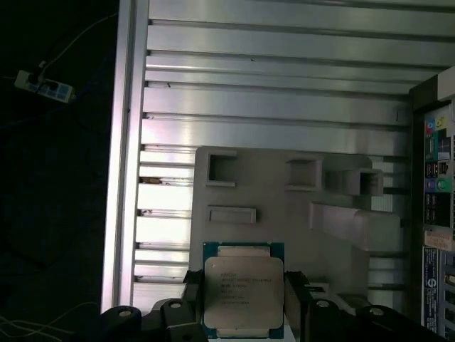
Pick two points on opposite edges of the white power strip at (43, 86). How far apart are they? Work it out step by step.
Actual size ~ 24.3 cm
Opposite edges: (15, 77), (73, 96)
Apparent size = sqrt((73 - 15)**2 + (96 - 77)**2) = 61 px
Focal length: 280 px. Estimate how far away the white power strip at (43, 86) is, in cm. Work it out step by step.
Depth = focal length * actual size / apparent size = 280 * 24.3 / 61 = 111.5 cm
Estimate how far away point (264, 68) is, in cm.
35.4
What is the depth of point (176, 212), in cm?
34.4
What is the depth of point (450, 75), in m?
0.284
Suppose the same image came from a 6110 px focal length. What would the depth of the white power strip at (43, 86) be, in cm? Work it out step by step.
Depth = focal length * actual size / apparent size = 6110 * 24.3 / 61 = 2434.0 cm
